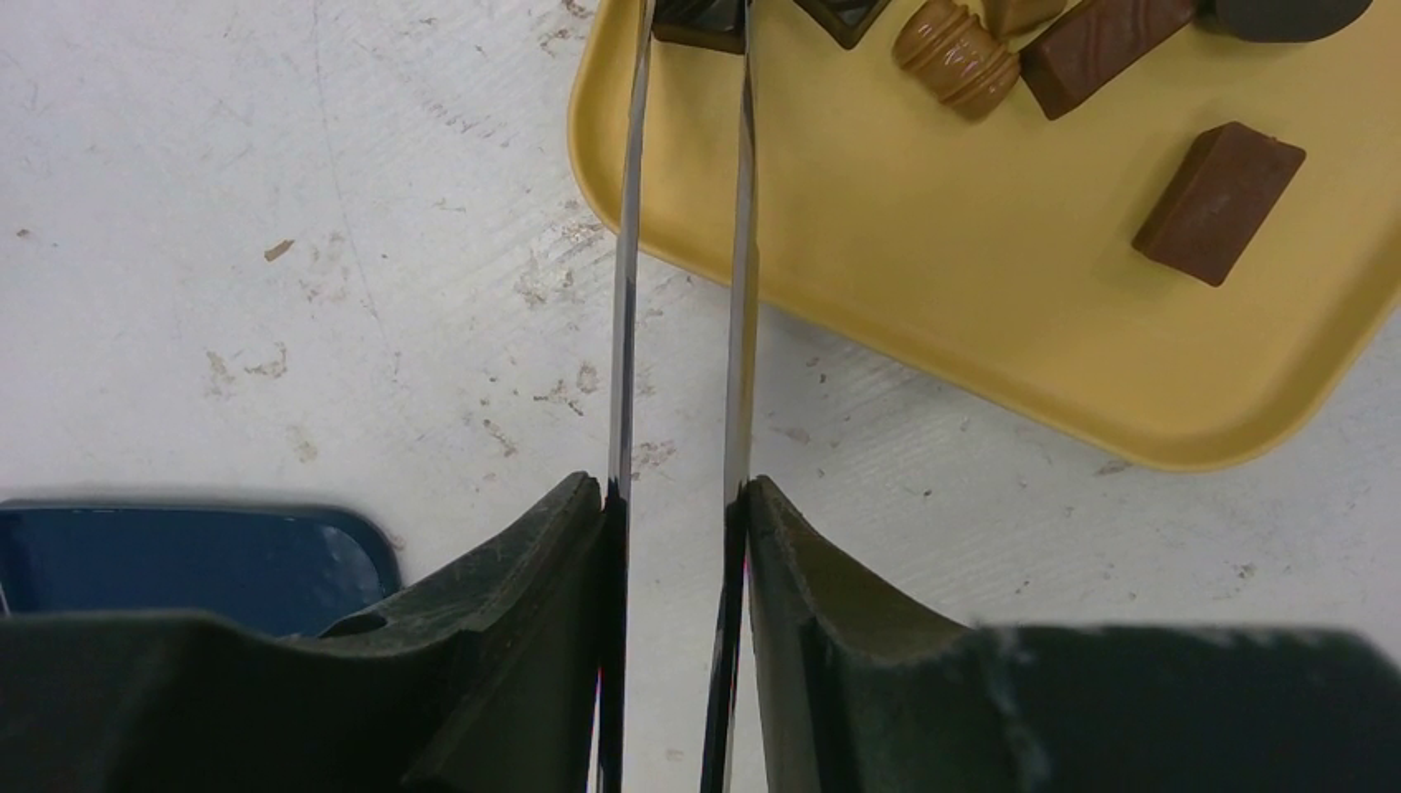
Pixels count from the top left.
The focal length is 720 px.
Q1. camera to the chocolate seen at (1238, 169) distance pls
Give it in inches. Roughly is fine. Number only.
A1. 7

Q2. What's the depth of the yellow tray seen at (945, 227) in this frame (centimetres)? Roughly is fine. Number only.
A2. 20

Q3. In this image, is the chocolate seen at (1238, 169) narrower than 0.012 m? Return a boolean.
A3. False

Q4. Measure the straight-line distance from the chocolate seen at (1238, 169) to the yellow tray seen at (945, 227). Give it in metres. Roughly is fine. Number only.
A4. 0.07

